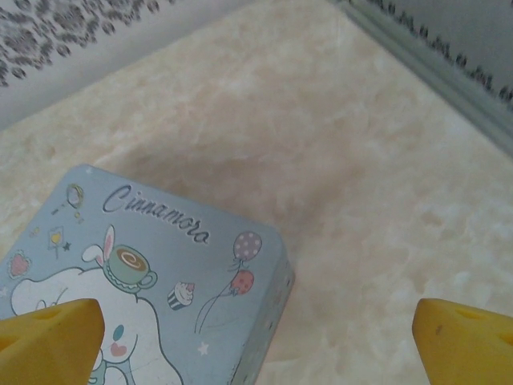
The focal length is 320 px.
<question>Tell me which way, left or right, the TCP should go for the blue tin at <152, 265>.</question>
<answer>Easy: left.</answer>
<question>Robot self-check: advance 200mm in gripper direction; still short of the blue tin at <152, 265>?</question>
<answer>No.</answer>
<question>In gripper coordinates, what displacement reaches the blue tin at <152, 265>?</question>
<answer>Go 60mm left, 43mm down and 77mm forward.</answer>
